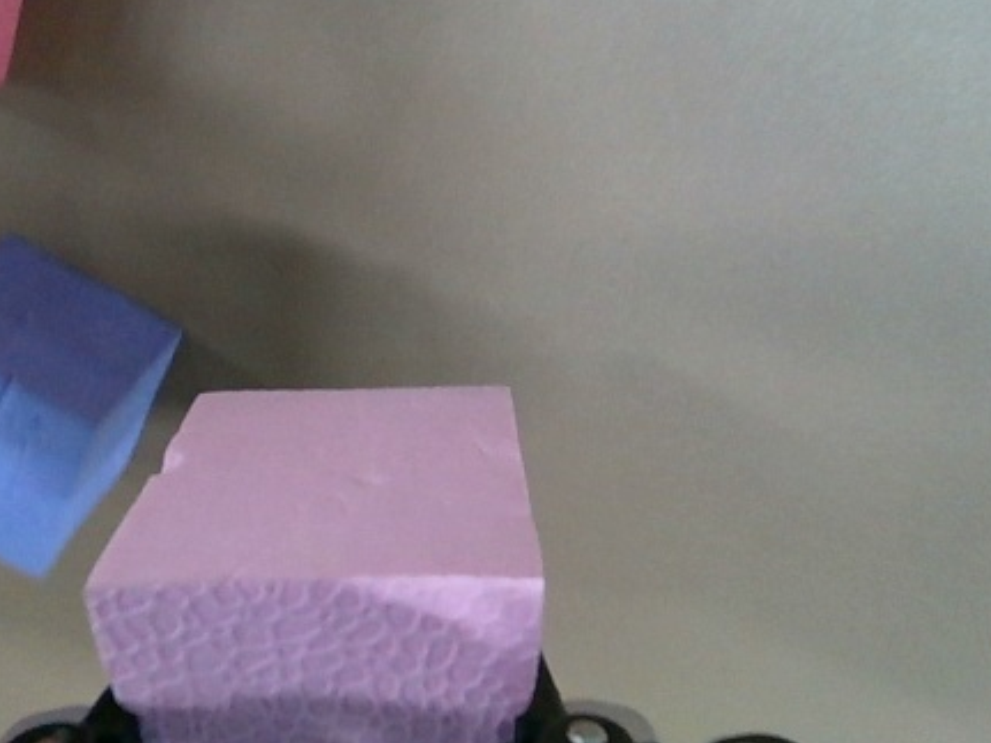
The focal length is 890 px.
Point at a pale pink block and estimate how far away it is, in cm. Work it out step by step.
Position in the image: (316, 596)
Edges: (95, 630), (539, 630)
Span in pixels = 539 − 95 = 444 px
Real span ≈ 5.7 cm
Depth = focal length × real span / span in pixels = 890 × 5.7 / 444 = 11.4 cm
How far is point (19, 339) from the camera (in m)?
0.237
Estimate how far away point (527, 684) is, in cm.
11.6
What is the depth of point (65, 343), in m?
0.244
